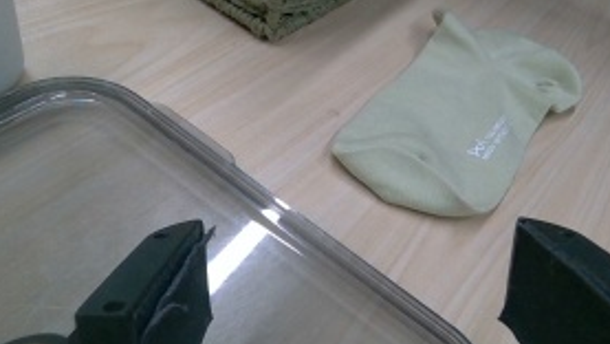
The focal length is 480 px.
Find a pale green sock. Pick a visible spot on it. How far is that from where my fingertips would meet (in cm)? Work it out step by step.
Where the fingertips would meet: pixel (354, 252), depth ≈ 11.4 cm
Pale green sock: pixel (463, 122), depth ≈ 24.3 cm
Forward = object depth − fingertip depth = 24.3 − 11.4 = 12.9 cm
Right of the fingertips ≈ 6.7 cm
Down from the fingertips ≈ -5.7 cm
Distance = √(forward² + right² + down²) = √(12.9² + 6.7² + (-5.7)²) = 15.6 cm
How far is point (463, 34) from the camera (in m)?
0.28
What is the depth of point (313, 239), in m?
0.18
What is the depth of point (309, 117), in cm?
21.8
